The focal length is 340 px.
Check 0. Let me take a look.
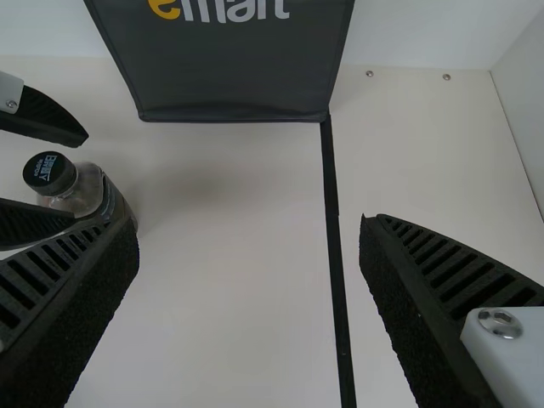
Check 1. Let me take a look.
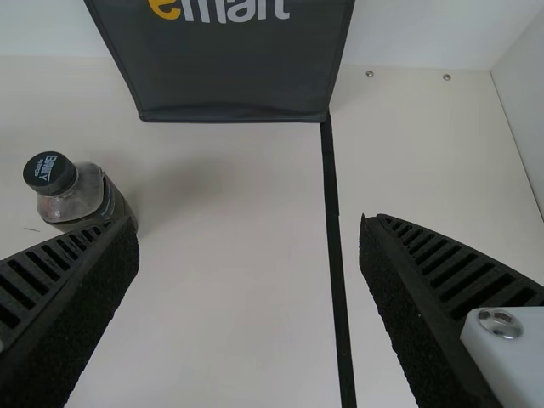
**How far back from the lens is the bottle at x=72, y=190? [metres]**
Around 0.322 meters

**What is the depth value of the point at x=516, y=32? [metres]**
Around 0.529 meters

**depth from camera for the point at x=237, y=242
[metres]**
Around 0.447 meters

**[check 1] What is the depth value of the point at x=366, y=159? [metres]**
Around 0.511 meters

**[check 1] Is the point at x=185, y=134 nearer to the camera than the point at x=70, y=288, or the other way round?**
The point at x=70, y=288

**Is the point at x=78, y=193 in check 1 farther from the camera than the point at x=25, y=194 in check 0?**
No

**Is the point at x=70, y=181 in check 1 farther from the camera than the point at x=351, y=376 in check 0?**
No

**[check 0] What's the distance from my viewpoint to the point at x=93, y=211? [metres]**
Around 0.337 meters

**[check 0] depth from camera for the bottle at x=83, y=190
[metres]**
Around 0.331 meters

